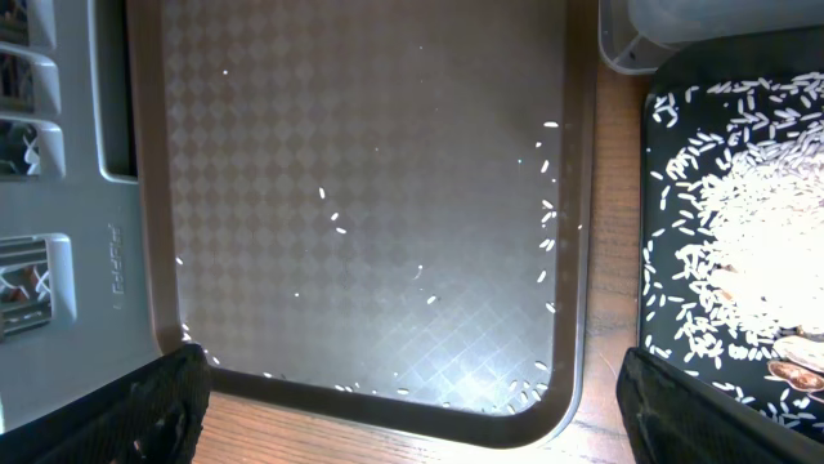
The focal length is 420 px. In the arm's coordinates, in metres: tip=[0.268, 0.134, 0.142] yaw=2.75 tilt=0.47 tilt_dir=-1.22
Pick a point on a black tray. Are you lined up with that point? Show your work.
Black tray: pixel (777, 56)
Where the gripper would land: (495, 270)
Gap right in the picture ≈ 0.120 m
Gap up in the picture ≈ 0.104 m
Picture right, in the arm's axes = (cos(yaw), sin(yaw)) = (cos(2.75), sin(2.75)) = (-0.924, 0.382)
Picture up, in the arm's axes = (-sin(yaw), cos(yaw)) = (-0.382, -0.924)
Move = gap right * picture right + gap up * picture up = 0.120 * (-0.924, 0.382) + 0.104 * (-0.382, -0.924) = (-0.151, -0.050) m
Goal = tip + move = (0.268, 0.134) + (-0.151, -0.050) = (0.117, 0.084) m
Length of the move = sqrt((-0.151)^2 + (-0.050)^2) = 0.159 m
Lined up (within 0.02 m)? 0.159 >= 0.02, so no
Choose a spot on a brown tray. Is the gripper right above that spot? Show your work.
Brown tray: pixel (376, 101)
Where the gripper would land: (495, 270)
Gap right in the picture ≈ -0.071 m
Gap up in the picture ≈ 0.097 m
Picture right, in the arm's axes = (cos(yaw), sin(yaw)) = (cos(2.75), sin(2.75)) = (-0.924, 0.382)
Picture up, in the arm's axes = (-sin(yaw), cos(yaw)) = (-0.382, -0.924)
Move = gap right * picture right + gap up * picture up = -0.071 * (-0.924, 0.382) + 0.097 * (-0.382, -0.924) = (0.029, -0.117) m
Goal = tip + move = (0.268, 0.134) + (0.029, -0.117) = (0.297, 0.017) m
Length of the move = sqrt(0.029^2 + (-0.117)^2) = 0.121 m
Lined up (within 0.02 m)? 0.121 >= 0.02, so no
